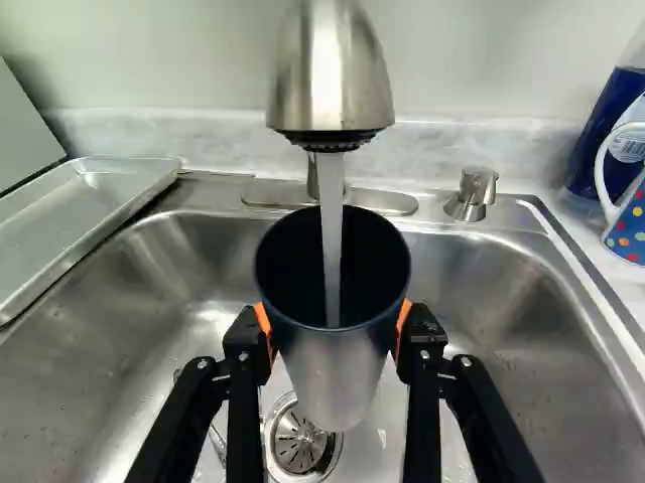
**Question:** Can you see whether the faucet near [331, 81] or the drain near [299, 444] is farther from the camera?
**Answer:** the drain

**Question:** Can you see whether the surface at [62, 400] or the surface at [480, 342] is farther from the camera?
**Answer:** the surface at [480, 342]

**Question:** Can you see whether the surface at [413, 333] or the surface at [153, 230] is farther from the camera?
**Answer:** the surface at [153, 230]

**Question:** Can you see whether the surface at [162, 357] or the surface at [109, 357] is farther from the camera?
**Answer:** the surface at [162, 357]

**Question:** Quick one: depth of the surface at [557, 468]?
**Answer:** 208 millimeters

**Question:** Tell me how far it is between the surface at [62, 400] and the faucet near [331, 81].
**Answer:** 422 millimeters

